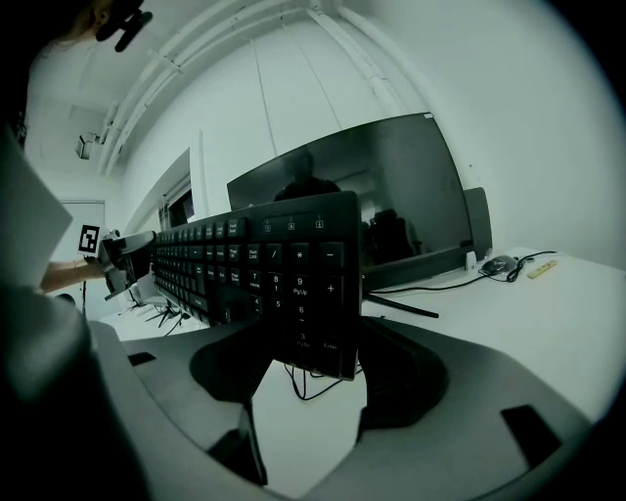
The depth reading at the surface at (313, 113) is 22 in.
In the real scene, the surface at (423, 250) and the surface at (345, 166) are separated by 10 in, point to point.
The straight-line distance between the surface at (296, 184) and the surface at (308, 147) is 4 in.
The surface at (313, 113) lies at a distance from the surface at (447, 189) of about 25 in.
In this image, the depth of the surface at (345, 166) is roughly 13 in.
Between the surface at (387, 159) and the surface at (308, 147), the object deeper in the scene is the surface at (308, 147).
